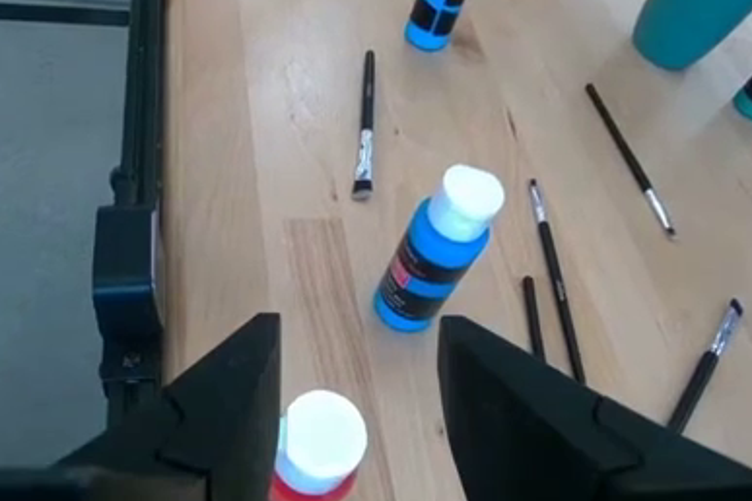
In the tool frame, the small red white-capped bottle at pixel 309,459 is offset from the fingertips by 1.0 cm to the left, 7.1 cm down and 5.4 cm forward.
The blue white-capped bottles at pixel 430,253 lies roughly 17.4 cm from the fingertips.
